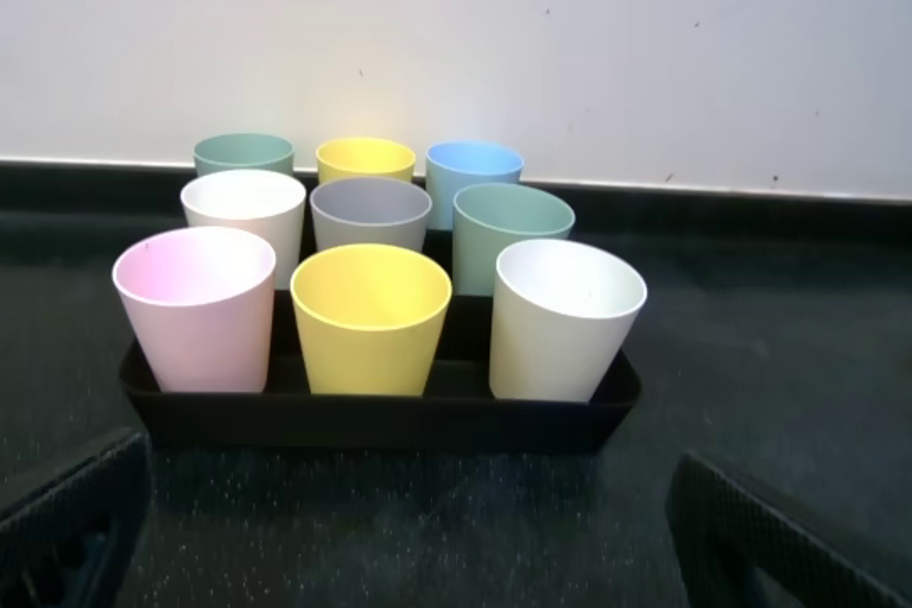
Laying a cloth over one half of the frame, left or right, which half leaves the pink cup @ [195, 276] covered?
left
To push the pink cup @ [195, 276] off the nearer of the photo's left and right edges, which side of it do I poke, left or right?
right
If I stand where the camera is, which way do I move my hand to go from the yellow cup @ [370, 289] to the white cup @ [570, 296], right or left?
right
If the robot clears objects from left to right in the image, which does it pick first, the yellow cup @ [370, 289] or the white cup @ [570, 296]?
the yellow cup
